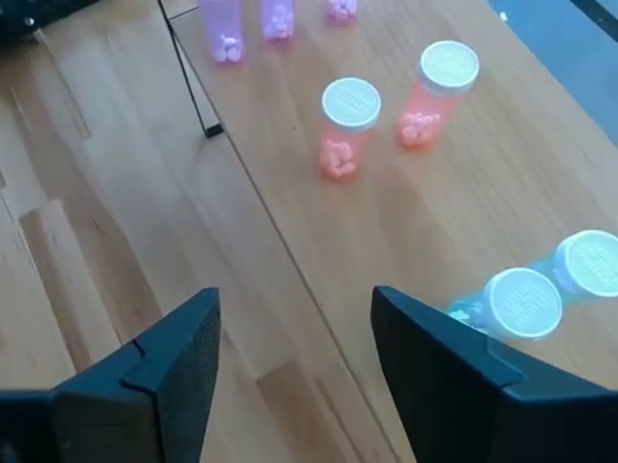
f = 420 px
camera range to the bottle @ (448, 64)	0.190m
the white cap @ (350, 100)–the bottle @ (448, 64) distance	0.048m
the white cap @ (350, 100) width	0.026m
